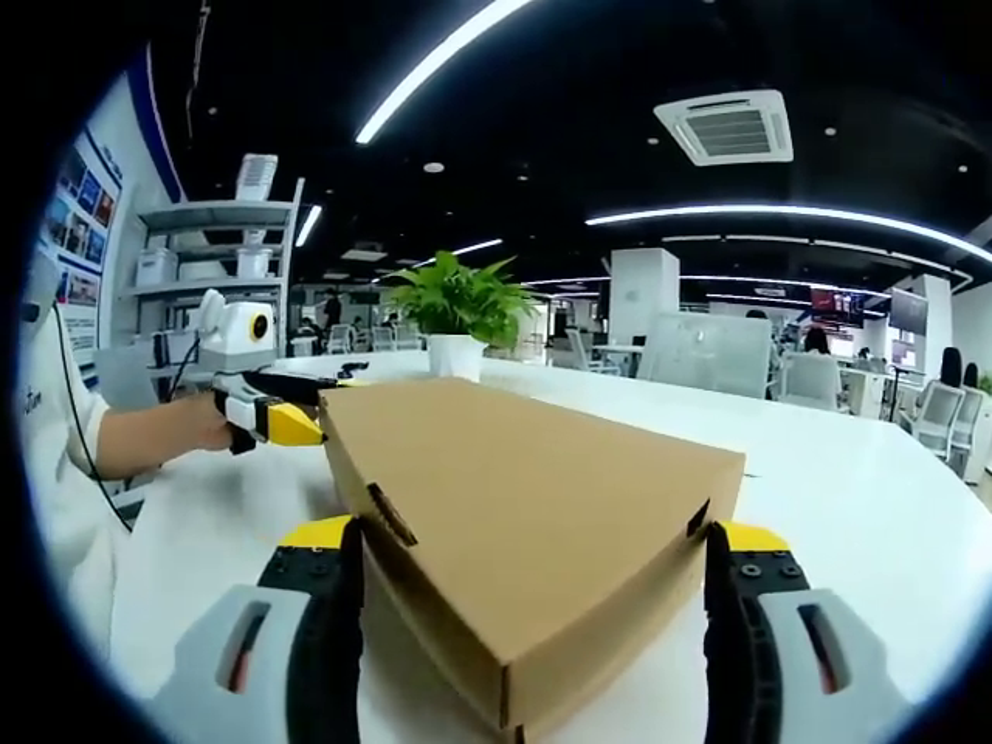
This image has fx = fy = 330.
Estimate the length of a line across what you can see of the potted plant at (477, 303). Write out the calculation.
Real span ≈ 25.3 cm
Edge pixels: (427, 332), (514, 282)
Span in pixels = √((514 − 427)² + (332 − 282)²) = 100 px
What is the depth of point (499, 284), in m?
0.783
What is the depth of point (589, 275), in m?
5.388
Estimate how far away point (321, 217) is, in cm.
365.1
